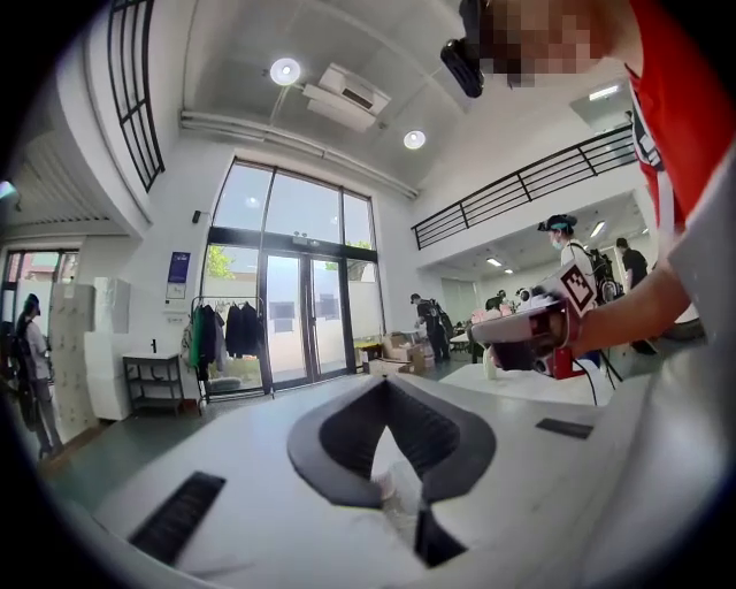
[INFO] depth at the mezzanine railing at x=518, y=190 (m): 2.43
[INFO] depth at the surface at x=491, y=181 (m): 2.80
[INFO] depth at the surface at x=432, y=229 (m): 4.01
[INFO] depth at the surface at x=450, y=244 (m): 3.55
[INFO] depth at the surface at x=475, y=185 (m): 3.09
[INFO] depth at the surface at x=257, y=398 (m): 1.79
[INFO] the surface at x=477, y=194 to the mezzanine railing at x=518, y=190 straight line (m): 0.82
